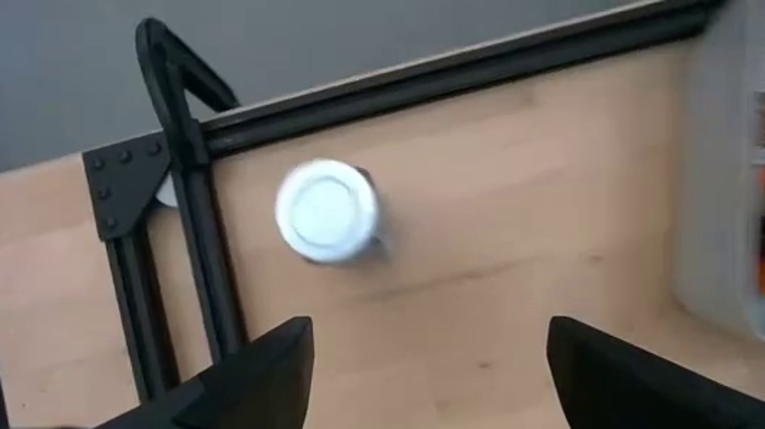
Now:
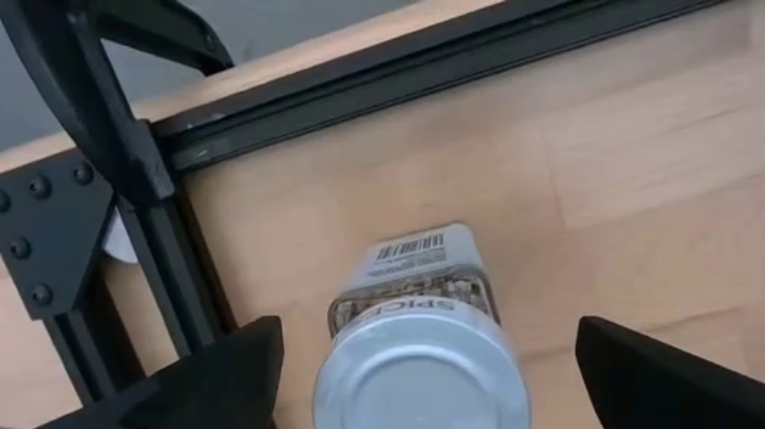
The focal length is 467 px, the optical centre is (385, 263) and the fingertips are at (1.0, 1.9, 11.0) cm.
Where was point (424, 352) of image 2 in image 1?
[330, 175]
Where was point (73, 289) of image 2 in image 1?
[131, 221]
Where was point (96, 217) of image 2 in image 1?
[157, 175]
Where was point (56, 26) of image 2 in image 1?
[162, 68]
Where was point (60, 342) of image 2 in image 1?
[113, 256]
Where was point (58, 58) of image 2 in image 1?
[161, 83]
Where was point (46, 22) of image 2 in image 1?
[157, 64]
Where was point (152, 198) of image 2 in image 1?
[195, 163]
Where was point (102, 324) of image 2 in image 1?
[143, 250]
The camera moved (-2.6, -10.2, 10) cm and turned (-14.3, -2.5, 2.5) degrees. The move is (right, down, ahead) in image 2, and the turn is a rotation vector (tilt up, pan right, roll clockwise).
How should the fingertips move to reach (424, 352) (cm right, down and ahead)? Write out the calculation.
In image 1: (330, 175)
Lens distortion: small
Corrected for the turn = (330, 175) rotated by (14.3, 2.5, -2.5) degrees = (340, 49)
Disparity in y = 49 − 352 = -303 px
Pixels from centre = 49 − 263 = -214 px
Depth = (focal length × move down − pixels from centre × move ahead) ÷ disparity = (467 × (-10.2) − (-214) × 10) ÷ (-303) = (-4763.4 − (-2140)) ÷ (-303) = -2623.4 ÷ (-303) = 8.7 cm
Right of the camera = (x − centre x) × depth ÷ focal length = (424 − 385) × 8.7 ÷ 467 = 0.7 cm
Down from the camera = (y − centre y) × depth ÷ focal length = (352 − 263) × 8.7 ÷ 467 = 1.7 cm
From the fingertips = (right, down, depth) − fingertips = (0.7, 1.7, 8.7) − (1.0, 1.9, 11.0) = (-0.3, -0.2, -2.3) cm
Would the fingertips close on that exact spot? maybe
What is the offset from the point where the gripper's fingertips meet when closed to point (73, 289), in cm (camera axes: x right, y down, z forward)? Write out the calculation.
In image 1: (131, 221)
Lens distortion: small
Corrected for the turn = (131, 221) rotated by (14.3, 2.5, -2.5) degrees = (140, 112)
Disparity in y = 112 − 289 = -177 px
Pixels from centre = 112 − 263 = -151 px
Depth = (focal length × move down − pixels from centre × move ahead) ÷ disparity = (467 × (-10.2) − (-151) × 10) ÷ (-177) = (-4763.4 − (-1510)) ÷ (-177) = -3253.4 ÷ (-177) = 18.4 cm
Right of the camera = (x − centre x) × depth ÷ focal length = (73 − 385) × 18.4 ÷ 467 = -12.3 cm
Down from the camera = (y − centre y) × depth ÷ focal length = (289 − 263) × 18.4 ÷ 467 = 1.0 cm
From the fingertips = (right, down, depth) − fingertips = (-12.3, 1.0, 18.4) − (1.0, 1.9, 11.0) = (-13.3, -0.9, 7.4) cm
Would the fingertips close on that exact spot? no
